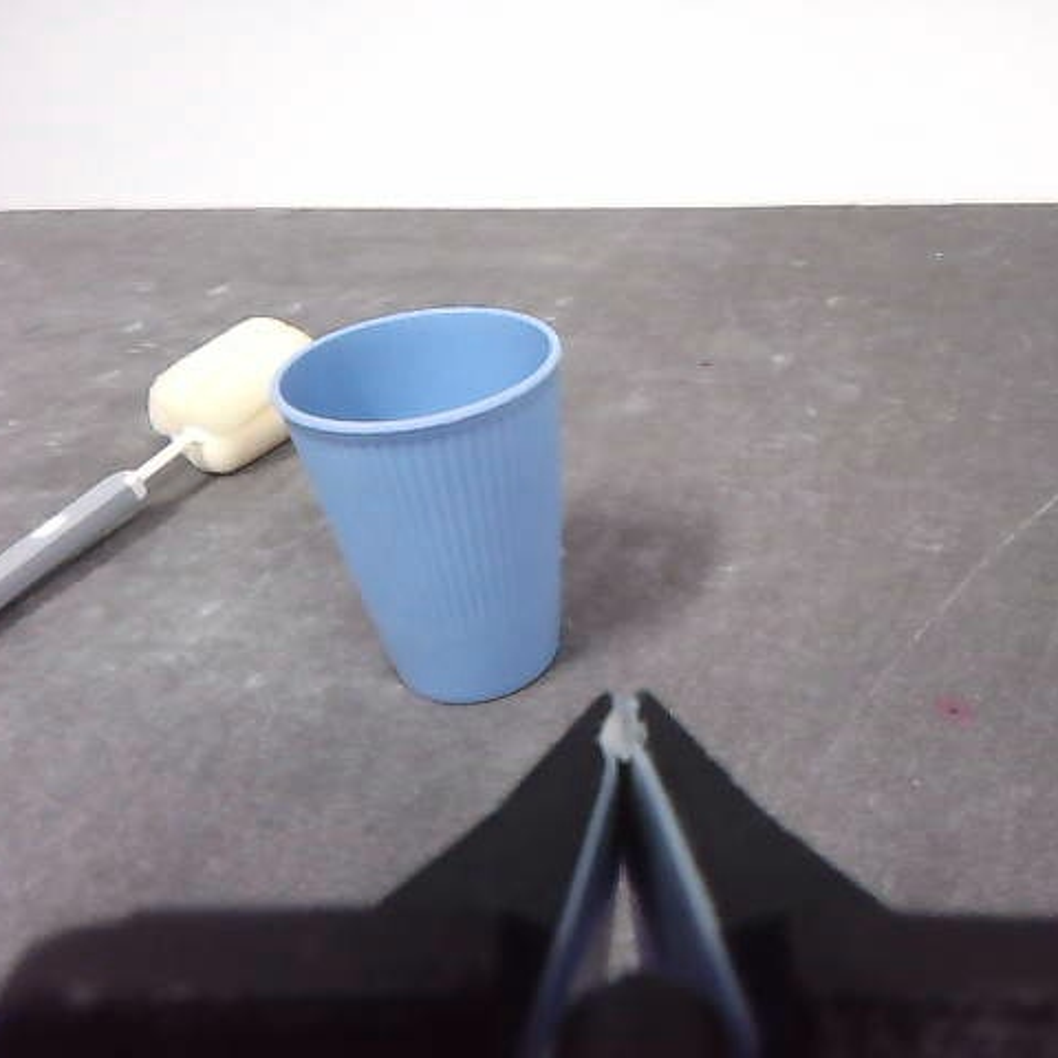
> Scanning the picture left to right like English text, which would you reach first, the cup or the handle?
The handle
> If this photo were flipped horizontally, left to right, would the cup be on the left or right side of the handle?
Left
